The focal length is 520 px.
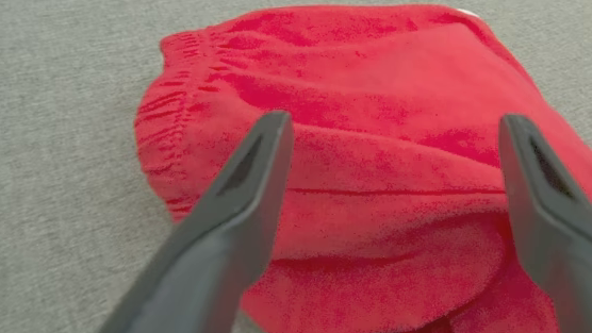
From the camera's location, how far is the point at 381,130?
0.439ft

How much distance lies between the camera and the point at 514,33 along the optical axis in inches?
11.43

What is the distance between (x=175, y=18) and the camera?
26.4cm

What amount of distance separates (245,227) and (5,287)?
11.8 cm

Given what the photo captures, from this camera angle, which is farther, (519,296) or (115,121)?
(115,121)

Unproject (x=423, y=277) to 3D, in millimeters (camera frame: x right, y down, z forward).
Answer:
(33, 28, 135)

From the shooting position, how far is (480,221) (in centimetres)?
12.8

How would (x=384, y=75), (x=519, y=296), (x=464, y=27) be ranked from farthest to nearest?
(x=464, y=27), (x=384, y=75), (x=519, y=296)

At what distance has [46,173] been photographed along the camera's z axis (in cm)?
19.5

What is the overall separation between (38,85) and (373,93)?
0.490 feet

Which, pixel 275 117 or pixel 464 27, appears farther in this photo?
pixel 464 27

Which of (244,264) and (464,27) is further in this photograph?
(464,27)

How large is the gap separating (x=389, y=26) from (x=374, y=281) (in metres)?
0.102

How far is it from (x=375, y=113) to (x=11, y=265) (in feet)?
0.389

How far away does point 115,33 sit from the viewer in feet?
0.831

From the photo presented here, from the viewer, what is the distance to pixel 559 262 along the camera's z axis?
0.237 ft

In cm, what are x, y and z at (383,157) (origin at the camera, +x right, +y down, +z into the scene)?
(2.1, -0.2, 12.2)

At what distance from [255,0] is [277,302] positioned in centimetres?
18.3

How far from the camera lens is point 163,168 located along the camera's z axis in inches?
6.25

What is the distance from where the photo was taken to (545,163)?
84mm

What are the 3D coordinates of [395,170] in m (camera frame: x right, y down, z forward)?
(0.023, 0.001, 0.121)

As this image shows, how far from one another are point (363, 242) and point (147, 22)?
18.2 cm

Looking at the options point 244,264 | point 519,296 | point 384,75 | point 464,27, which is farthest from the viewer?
point 464,27
